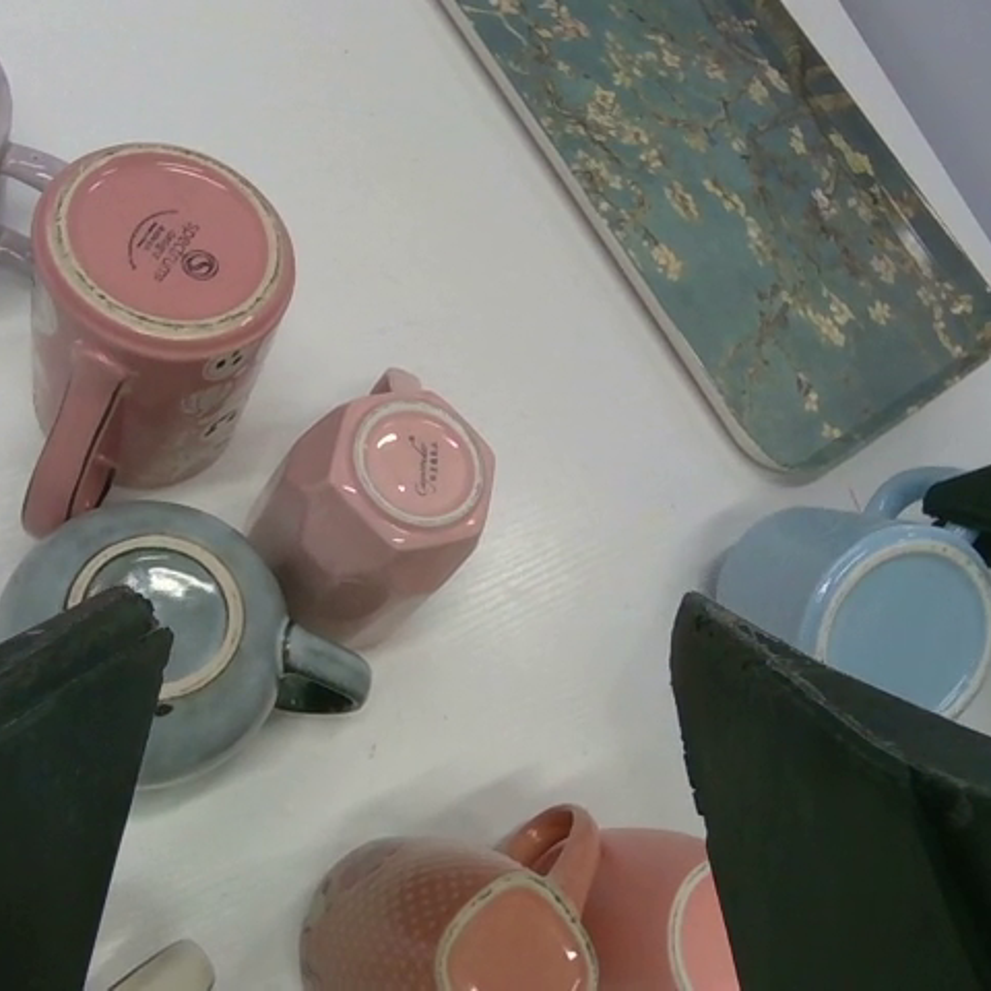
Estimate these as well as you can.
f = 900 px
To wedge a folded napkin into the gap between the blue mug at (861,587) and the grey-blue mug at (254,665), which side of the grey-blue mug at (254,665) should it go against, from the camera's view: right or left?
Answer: right
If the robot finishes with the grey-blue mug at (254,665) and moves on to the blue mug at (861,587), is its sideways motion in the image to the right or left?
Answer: right
